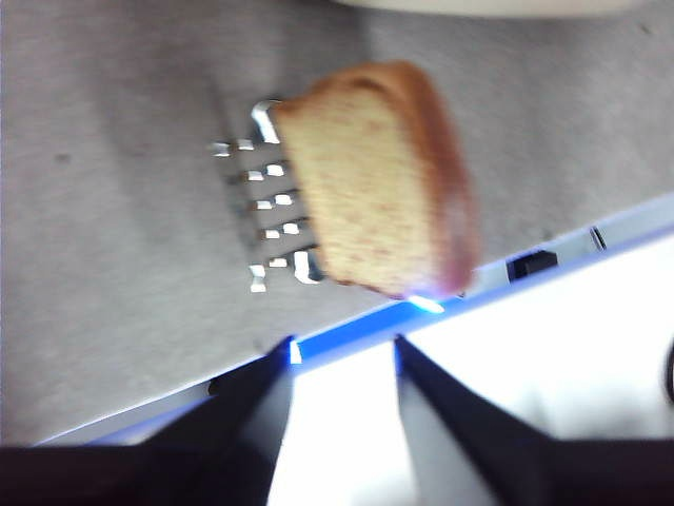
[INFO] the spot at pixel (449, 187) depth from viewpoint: 17 cm.
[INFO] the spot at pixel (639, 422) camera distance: 41 cm.
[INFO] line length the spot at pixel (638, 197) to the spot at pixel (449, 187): 27 cm.
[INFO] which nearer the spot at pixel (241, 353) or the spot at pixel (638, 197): The spot at pixel (241, 353).
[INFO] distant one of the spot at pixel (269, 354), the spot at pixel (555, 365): The spot at pixel (555, 365).
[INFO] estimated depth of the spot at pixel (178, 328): 30 cm.
